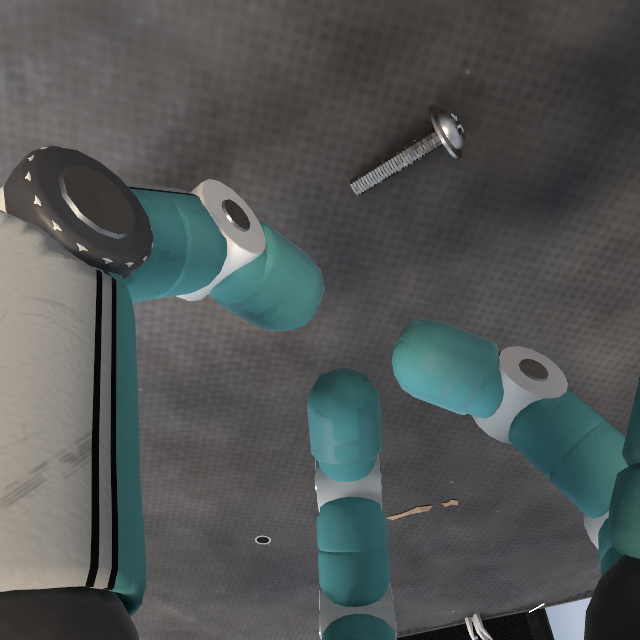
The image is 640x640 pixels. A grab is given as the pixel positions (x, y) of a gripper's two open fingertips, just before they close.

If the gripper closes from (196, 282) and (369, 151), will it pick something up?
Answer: No

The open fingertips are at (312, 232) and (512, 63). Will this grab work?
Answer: Yes

